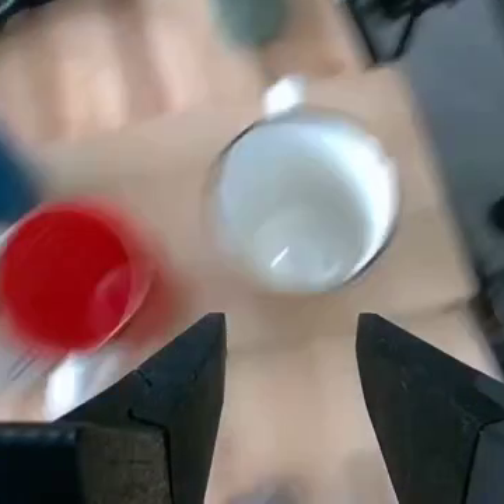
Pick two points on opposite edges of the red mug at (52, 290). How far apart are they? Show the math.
True size ≈ 8.1 cm
Edges: (10, 328), (128, 225)
Apparent size = √((128 − 10)² + (328 − 225)²) = 157 px
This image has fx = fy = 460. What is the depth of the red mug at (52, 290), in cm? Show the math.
Depth = focal length × true size / apparent size = 460 × 8.1 / 157 = 23.7 cm
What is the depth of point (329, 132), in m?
0.235
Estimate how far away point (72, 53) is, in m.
0.454
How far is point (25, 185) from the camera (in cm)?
32.8
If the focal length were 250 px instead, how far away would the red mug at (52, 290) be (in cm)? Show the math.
Depth = focal length × true size / apparent size = 250 × 8.1 / 157 = 12.9 cm
